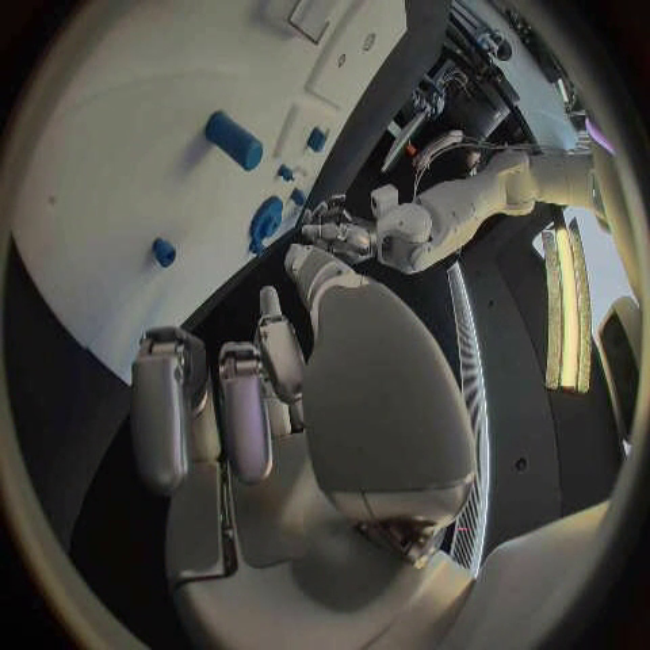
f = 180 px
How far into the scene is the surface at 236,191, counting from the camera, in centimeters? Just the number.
15.2
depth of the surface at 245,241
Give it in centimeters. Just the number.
24.4
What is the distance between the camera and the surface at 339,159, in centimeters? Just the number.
34.5
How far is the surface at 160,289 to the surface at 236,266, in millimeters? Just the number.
145
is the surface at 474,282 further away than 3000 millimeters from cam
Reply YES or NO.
NO
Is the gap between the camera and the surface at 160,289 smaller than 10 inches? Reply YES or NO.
YES
